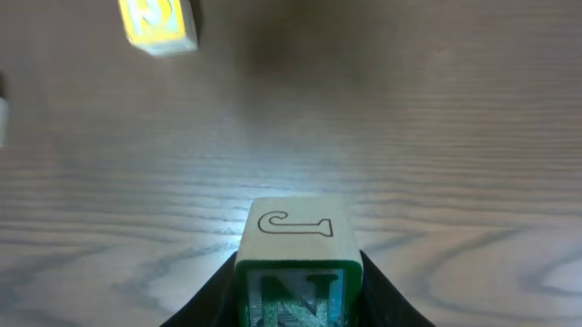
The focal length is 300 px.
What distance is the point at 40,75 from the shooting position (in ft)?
0.591

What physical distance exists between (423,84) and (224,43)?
0.136 m

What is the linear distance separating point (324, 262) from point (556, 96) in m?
0.244

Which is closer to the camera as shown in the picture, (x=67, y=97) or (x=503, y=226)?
(x=67, y=97)

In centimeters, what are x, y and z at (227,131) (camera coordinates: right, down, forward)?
(-4.4, -2.2, 19.6)

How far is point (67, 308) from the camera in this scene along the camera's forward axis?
20.6 centimetres

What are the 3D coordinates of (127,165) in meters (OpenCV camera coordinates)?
(-0.109, 0.001, 0.194)

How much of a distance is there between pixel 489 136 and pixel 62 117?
0.952 feet

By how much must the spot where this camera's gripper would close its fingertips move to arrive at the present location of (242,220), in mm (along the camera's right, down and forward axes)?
(-35, 6, 111)

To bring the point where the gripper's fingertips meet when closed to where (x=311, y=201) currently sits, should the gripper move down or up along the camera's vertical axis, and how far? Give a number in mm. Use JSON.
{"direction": "up", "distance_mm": 22}

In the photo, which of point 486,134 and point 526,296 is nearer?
point 486,134

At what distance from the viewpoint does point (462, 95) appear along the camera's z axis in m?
0.206

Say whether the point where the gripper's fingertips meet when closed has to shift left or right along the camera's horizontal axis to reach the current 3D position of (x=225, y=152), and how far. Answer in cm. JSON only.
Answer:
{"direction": "left", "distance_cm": 4.4}

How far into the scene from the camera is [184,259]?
0.208 metres

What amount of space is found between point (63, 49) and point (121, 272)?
0.491ft

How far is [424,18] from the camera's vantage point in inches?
7.65

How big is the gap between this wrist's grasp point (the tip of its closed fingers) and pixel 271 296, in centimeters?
2.5

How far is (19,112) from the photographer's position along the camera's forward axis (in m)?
0.182

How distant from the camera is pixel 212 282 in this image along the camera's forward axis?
0.239 feet

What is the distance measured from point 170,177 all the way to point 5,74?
0.114 metres

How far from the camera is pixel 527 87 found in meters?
0.208

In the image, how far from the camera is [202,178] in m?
0.200

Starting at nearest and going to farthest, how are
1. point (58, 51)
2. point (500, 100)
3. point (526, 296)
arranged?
1. point (58, 51)
2. point (500, 100)
3. point (526, 296)

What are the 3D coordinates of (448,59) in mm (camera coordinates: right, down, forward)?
(106, -71, 201)

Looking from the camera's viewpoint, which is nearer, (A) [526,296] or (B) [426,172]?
(B) [426,172]

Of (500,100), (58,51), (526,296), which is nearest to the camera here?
(58,51)

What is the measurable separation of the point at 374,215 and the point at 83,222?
201 millimetres
